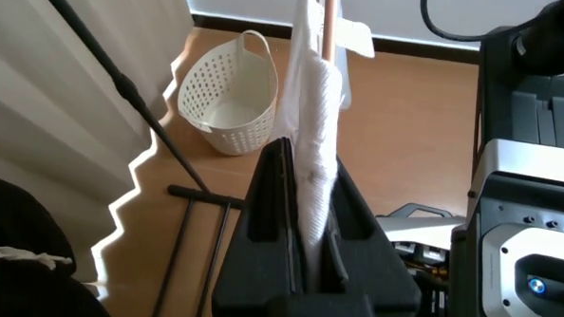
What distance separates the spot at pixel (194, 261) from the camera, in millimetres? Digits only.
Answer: 1203
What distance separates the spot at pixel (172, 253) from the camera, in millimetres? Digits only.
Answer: 1210
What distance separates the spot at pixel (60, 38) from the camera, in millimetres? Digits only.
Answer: 812
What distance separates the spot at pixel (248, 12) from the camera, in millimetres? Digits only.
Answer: 1525
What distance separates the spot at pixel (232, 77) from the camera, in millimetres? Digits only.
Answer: 1380
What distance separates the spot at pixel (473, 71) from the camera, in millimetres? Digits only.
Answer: 1514
